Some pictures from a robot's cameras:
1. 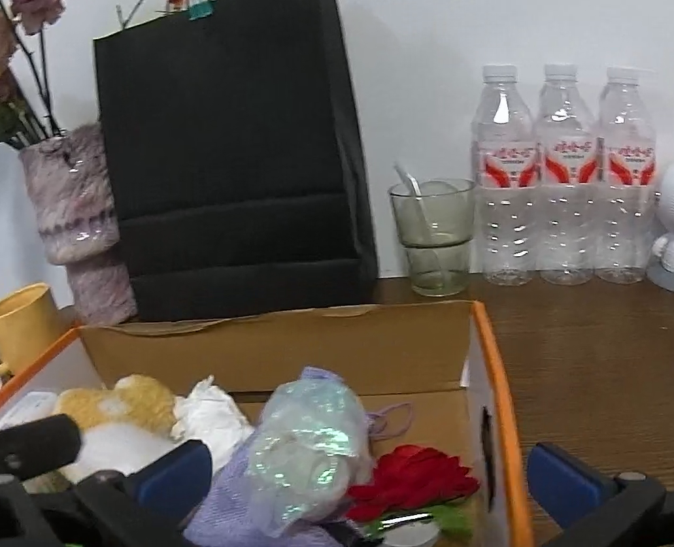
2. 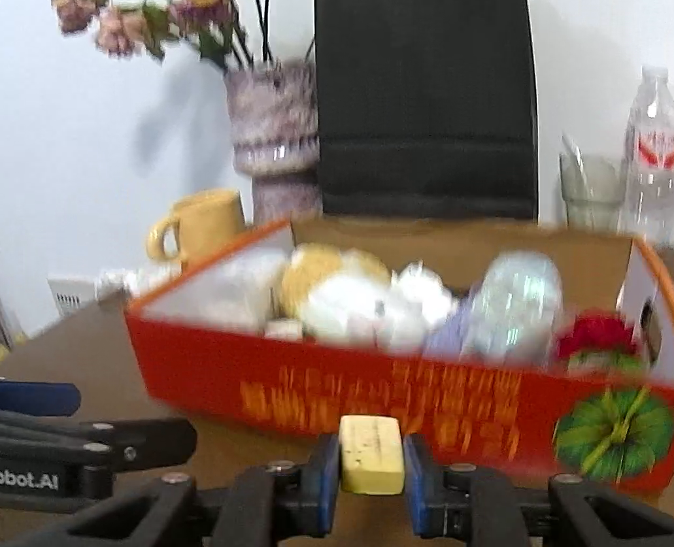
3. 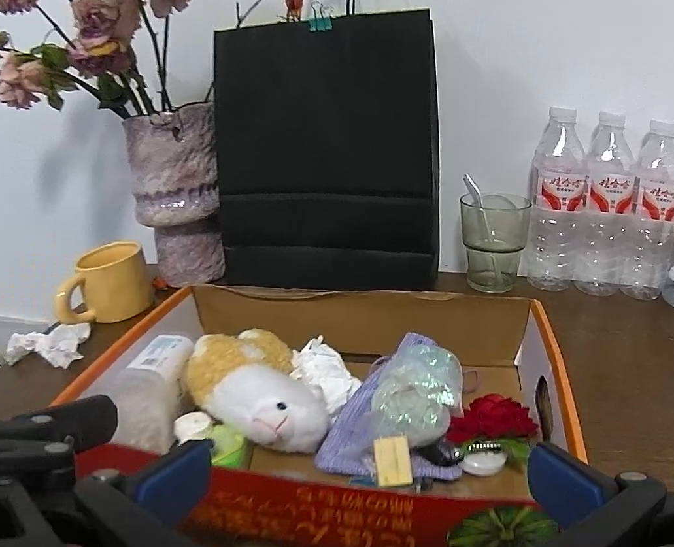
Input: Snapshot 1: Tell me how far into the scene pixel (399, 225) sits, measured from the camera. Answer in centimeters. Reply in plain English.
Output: About 47.8 centimetres from the camera.
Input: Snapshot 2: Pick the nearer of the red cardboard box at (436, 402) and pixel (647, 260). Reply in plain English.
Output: The red cardboard box at (436, 402) is closest.
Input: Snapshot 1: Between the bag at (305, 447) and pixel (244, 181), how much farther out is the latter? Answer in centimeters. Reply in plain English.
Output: by 22.3 centimetres
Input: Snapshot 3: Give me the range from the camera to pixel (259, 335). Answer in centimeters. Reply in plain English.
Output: 39.5 centimetres from the camera.
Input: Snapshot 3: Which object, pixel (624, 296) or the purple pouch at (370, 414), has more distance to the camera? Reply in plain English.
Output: Pixel (624, 296), it's more distant.
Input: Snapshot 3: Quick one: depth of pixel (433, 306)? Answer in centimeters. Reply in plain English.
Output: 41.4 centimetres.
